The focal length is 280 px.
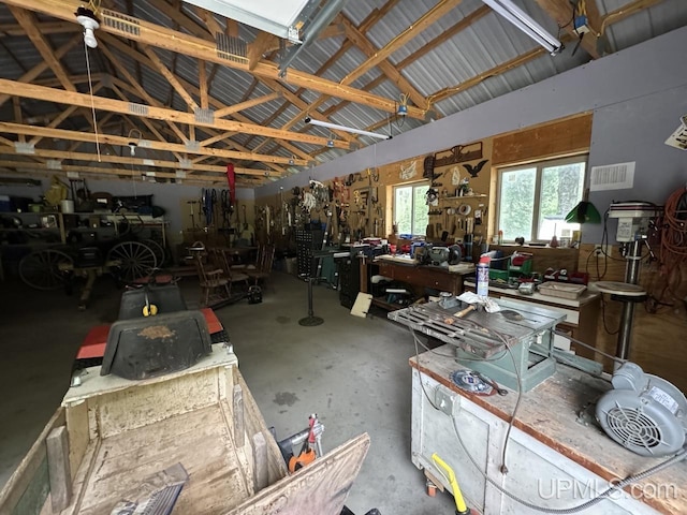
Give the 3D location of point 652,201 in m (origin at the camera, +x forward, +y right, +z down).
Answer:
(2.09, 2.32, -0.42)

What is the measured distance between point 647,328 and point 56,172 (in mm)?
11483

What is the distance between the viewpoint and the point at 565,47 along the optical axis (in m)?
2.39

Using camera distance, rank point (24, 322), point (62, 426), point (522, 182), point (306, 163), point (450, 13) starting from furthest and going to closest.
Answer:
point (306, 163) → point (24, 322) → point (522, 182) → point (450, 13) → point (62, 426)

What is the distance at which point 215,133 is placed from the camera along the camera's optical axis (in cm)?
713

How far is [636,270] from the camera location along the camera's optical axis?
6.72 feet

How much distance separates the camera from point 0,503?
0.61 metres

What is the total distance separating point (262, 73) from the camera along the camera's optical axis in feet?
8.98

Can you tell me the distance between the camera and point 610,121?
2.24 meters

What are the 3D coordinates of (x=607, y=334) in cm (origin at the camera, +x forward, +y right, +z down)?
(238, 226, 66)

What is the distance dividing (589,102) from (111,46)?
694 centimetres

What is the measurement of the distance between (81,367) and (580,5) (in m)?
3.74

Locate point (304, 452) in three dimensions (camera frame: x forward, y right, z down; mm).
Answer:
(1215, -171, 852)

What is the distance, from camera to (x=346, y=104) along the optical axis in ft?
14.3

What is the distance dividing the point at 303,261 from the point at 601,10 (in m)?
5.40

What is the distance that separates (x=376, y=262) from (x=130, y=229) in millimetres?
6847

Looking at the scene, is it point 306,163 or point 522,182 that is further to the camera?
point 306,163

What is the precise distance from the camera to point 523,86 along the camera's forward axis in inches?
110

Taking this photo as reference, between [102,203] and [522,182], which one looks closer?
[522,182]

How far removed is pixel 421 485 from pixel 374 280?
107 inches

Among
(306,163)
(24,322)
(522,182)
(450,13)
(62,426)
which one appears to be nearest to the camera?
(62,426)

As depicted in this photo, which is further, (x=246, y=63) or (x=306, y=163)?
(x=306, y=163)

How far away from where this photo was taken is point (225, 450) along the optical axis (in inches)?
51.1
